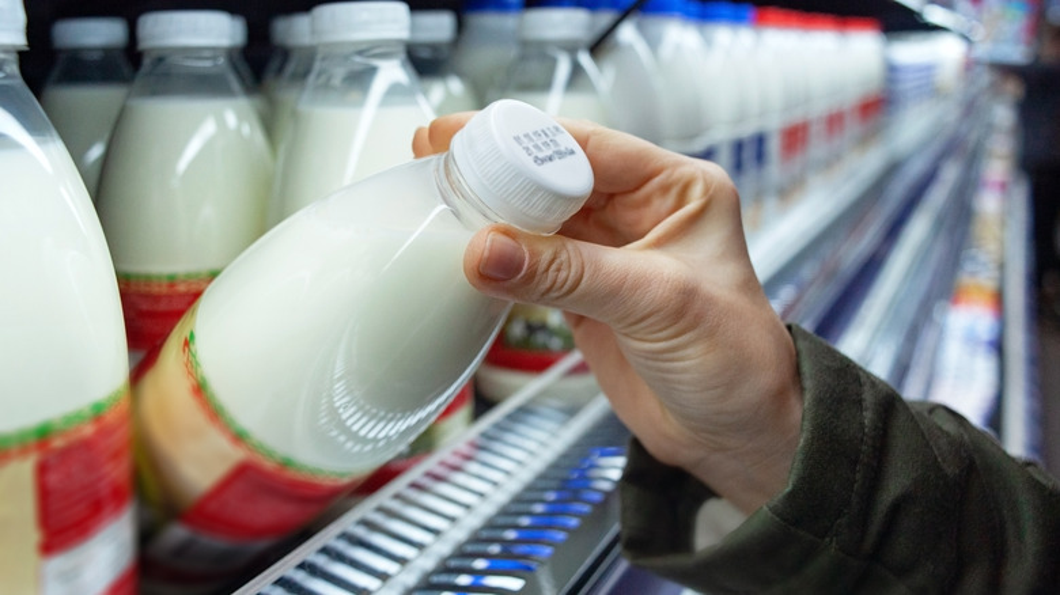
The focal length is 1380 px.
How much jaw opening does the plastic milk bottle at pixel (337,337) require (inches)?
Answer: 3.0 in
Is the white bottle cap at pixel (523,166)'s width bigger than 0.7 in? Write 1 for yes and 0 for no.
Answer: 1
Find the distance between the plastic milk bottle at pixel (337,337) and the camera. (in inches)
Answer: 16.4 in
